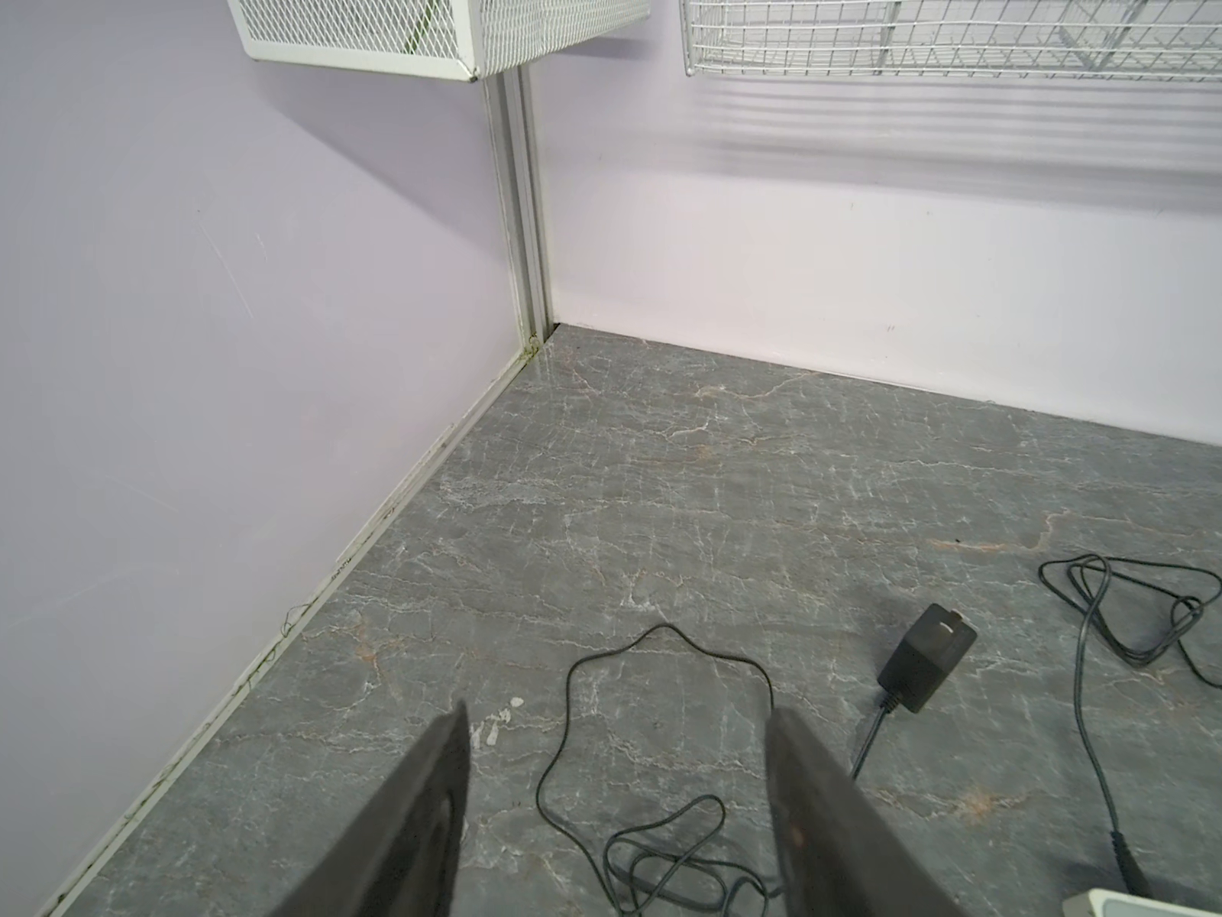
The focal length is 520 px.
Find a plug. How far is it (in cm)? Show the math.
Location: (938, 641)
Edges: (893, 697), (958, 614)
Size in the image = √((958 − 893)² + (697 − 614)²) = 105 px
Physical size ≈ 5.9 cm
Distance = focal length × physical size ÷ size in the image = 520 × 5.9 ÷ 105 = 29.2 cm
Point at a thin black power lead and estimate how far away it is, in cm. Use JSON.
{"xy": [622, 886], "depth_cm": 25.3}
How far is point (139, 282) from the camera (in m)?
0.275
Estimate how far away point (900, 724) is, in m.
0.300
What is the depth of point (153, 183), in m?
0.270
